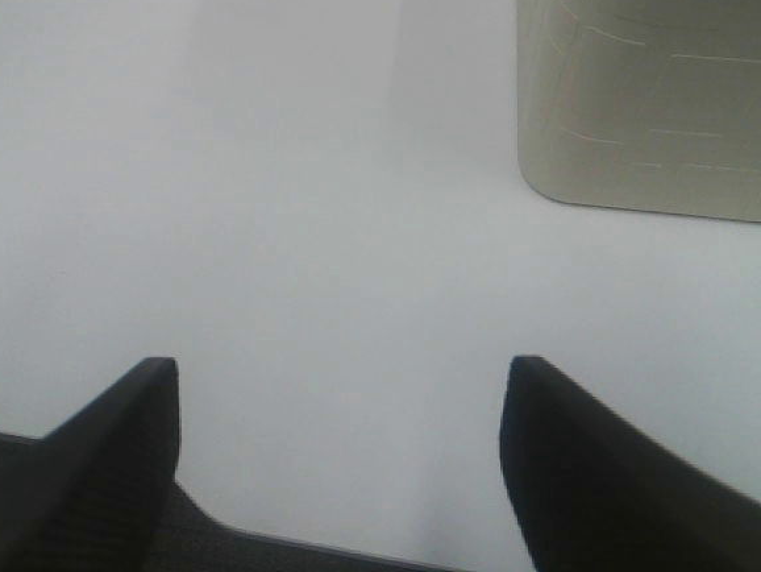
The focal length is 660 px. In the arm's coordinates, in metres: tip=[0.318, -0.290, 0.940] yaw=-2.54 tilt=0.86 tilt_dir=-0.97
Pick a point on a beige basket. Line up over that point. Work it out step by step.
Beige basket: pixel (641, 85)
Going straight down, the gripper lands at: (326, 517)
Error right in the image ≈ 0.143 m
Error up in the image ≈ 0.173 m
Image right, in the arm's axes = (cos(yaw), sin(yaw)) = (cos(-2.54), sin(-2.54)) = (-0.824, -0.566)
Image up, in the arm's axes = (-sin(yaw), cos(yaw)) = (0.566, -0.824)
Move = error right × image right + error up × image up = 0.143 × (-0.824, -0.566) + 0.173 × (0.566, -0.824) = (-0.020, -0.223) m
New position = tip + move = (0.318, -0.290) + (-0.020, -0.223) = (0.298, -0.513) m
Length of the move = √((-0.020)² + (-0.223)²) = 0.224 m
Already lined up (within 0.02 m)? 0.224 ≥ 0.02, so no
